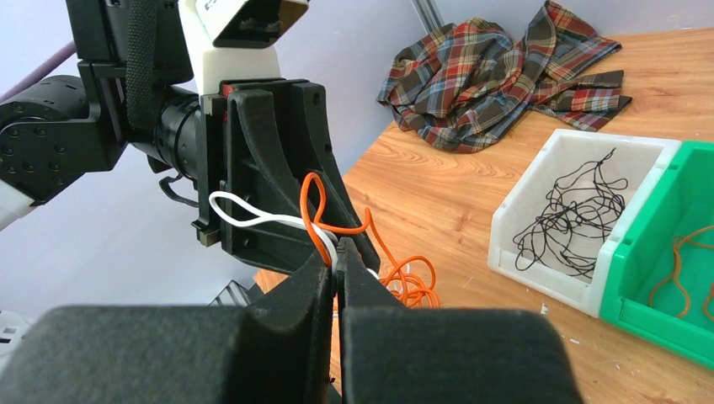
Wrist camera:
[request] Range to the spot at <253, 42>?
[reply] About 0.200 metres from the camera.
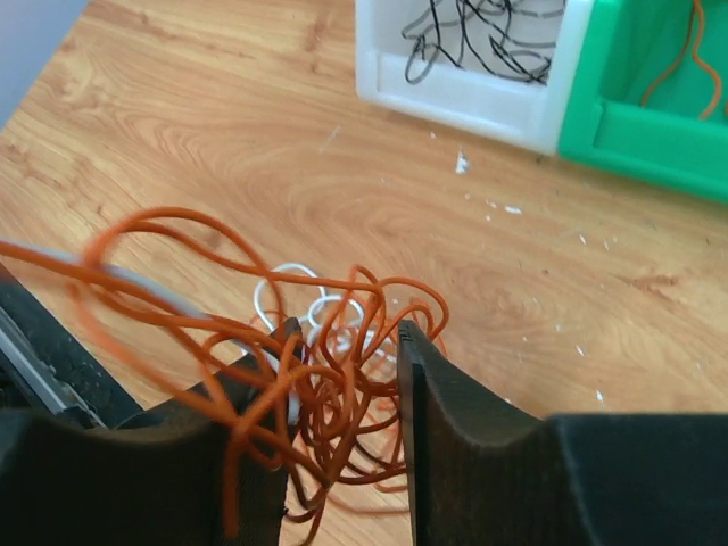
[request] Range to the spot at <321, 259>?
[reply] About 0.295 metres from the camera.
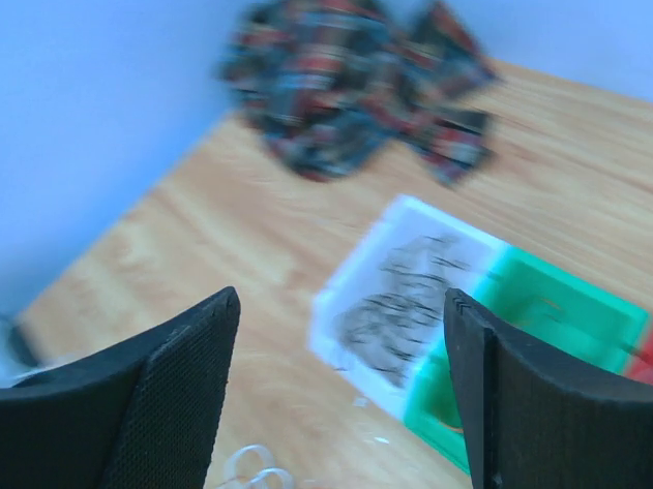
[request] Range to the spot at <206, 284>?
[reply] About 0.581 metres from the camera.
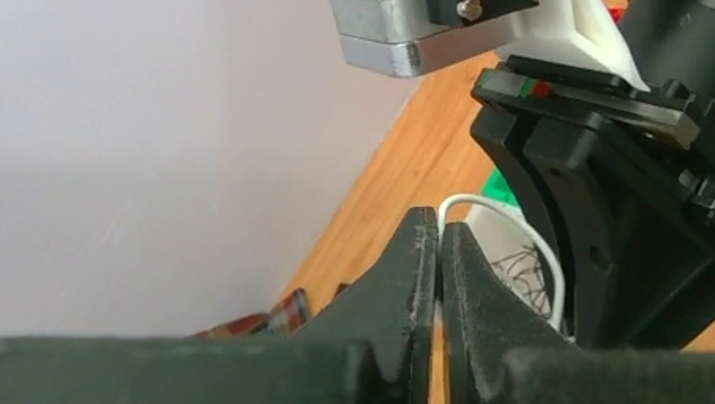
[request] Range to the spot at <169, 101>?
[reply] About 0.768 metres from the camera.
